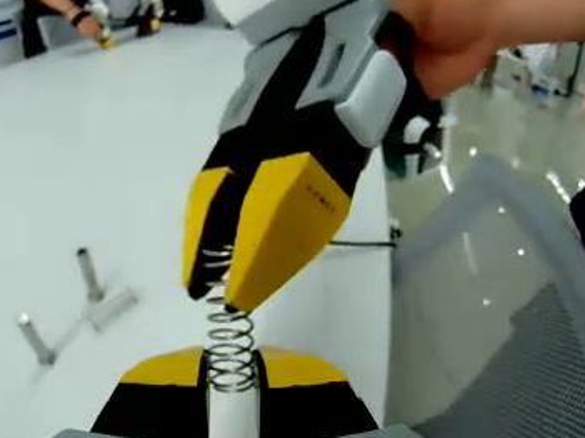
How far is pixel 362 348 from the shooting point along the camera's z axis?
29.0 centimetres

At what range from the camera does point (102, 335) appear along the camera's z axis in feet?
0.823

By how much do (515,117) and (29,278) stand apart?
488.7 cm

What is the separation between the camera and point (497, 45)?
16.9 centimetres

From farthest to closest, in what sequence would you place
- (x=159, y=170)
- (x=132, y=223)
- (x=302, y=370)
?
(x=159, y=170) → (x=132, y=223) → (x=302, y=370)

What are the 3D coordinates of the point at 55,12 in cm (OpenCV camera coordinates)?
(-90.4, -81.3, 98.3)

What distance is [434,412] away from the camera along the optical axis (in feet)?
0.806

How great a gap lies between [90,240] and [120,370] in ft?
0.527

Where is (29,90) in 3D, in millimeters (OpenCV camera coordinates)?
(-640, -311, 651)

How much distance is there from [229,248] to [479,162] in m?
0.304

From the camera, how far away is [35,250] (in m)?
0.299

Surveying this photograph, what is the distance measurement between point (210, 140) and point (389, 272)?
342 mm

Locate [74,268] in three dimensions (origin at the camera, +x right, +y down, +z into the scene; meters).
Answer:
(-0.209, 0.054, 0.295)

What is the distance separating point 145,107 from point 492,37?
0.623 metres

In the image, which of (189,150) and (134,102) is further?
(134,102)

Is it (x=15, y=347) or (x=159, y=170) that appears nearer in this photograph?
(x=15, y=347)

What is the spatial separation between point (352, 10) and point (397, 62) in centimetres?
2.9

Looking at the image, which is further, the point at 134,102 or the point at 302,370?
the point at 134,102

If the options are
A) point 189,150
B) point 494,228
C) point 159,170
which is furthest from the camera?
point 189,150

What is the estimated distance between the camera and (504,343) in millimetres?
235

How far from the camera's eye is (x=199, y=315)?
0.289 metres

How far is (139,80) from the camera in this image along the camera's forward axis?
755 millimetres

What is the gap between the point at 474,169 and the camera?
1.079 ft
